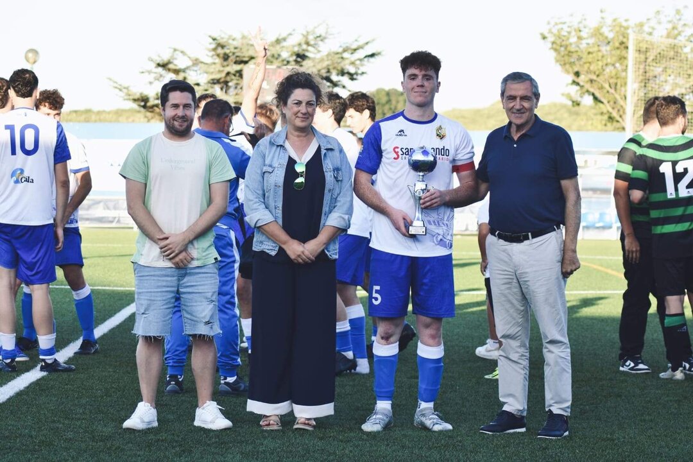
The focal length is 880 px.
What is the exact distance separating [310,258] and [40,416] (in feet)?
6.28

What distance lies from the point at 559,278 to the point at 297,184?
160 centimetres

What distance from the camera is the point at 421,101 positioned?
520 cm

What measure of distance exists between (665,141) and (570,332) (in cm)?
296

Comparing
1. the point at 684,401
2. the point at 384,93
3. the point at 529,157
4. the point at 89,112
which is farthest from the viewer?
the point at 384,93

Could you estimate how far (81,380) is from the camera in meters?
6.37

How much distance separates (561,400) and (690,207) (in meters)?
2.61

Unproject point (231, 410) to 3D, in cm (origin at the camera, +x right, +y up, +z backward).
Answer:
(-74, -115, -566)

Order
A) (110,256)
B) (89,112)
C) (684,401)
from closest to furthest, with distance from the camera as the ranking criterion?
1. (684,401)
2. (110,256)
3. (89,112)

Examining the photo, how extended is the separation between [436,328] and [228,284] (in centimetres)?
179

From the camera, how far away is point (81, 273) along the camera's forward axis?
7531mm

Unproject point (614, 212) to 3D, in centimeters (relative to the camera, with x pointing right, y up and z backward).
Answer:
(687, 49, -2252)

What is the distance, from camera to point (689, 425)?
5.38 metres

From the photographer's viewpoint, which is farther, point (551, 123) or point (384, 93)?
point (384, 93)

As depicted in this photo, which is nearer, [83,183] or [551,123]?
[551,123]

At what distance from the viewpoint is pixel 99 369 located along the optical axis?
6.84m

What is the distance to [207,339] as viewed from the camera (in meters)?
5.21

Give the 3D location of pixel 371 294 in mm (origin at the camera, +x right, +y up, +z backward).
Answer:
(153, -384, -5289)

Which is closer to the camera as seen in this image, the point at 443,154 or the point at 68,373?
the point at 443,154

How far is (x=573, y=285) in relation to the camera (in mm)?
13422

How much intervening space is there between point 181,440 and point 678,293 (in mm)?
4175

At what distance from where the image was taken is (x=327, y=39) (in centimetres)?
4047

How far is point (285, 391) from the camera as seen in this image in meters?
5.16
